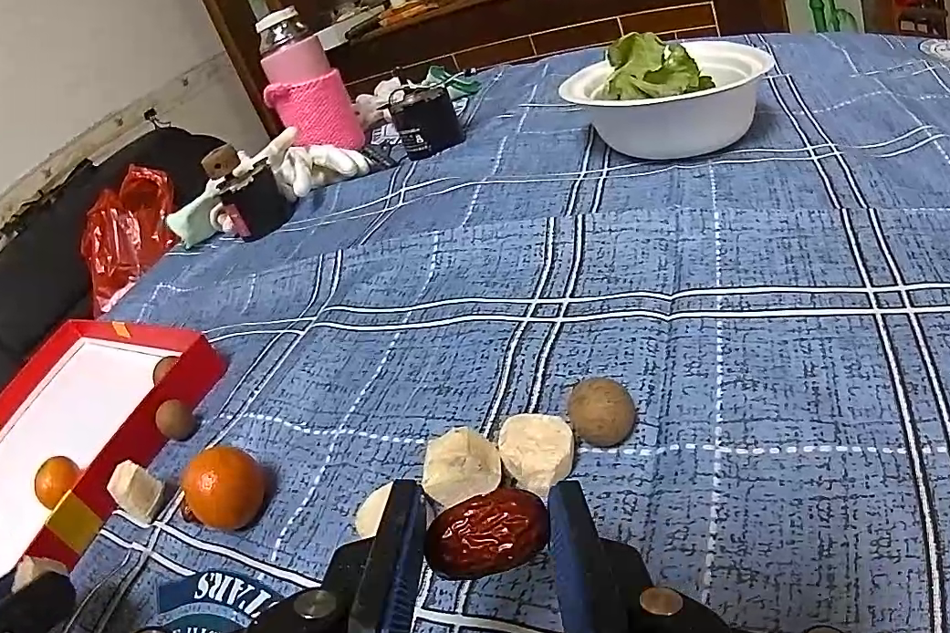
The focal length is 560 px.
Prompt: For this image, determine the depth of the red date at 486,534. Give it in m. It may not be in the frame, in which case answer None.
Response: 0.109 m

Prompt: Where in the image can you see a pink-sleeved bottle? It may not be in the frame, in which case answer None.
Response: 307,90

Prompt: Locate a longan and estimate the distance from the camera (m). It may not be in the frame, in which case answer None.
Response: 599,412, 0.178 m

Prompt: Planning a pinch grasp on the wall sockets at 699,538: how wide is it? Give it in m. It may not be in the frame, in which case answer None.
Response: None

